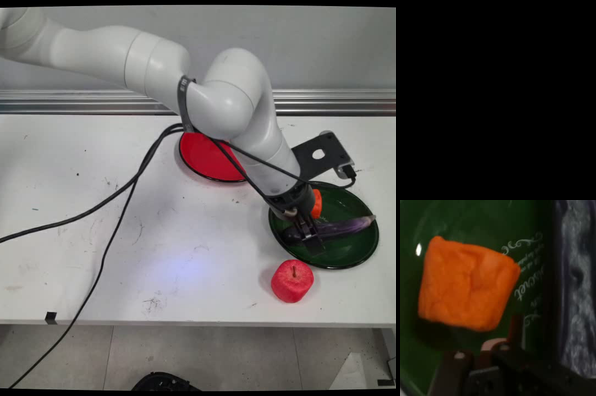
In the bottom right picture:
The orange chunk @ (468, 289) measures 5cm across.
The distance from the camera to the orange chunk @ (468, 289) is 19cm.
